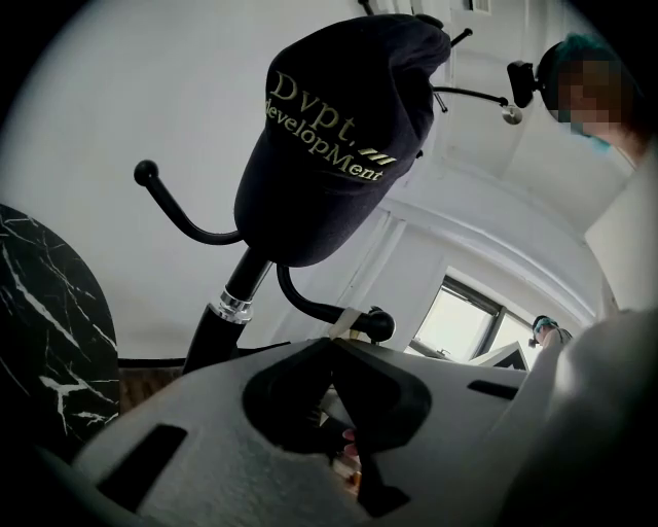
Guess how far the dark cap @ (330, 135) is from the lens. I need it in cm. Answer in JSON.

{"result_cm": 6.3}

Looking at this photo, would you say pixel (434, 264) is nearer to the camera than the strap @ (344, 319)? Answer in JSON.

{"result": false}

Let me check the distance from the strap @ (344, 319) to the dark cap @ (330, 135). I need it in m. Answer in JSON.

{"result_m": 0.115}

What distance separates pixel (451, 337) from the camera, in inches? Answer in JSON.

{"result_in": 55.6}

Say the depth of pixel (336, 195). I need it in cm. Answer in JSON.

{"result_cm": 9.0}

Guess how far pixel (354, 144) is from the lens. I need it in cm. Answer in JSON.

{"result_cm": 6.3}

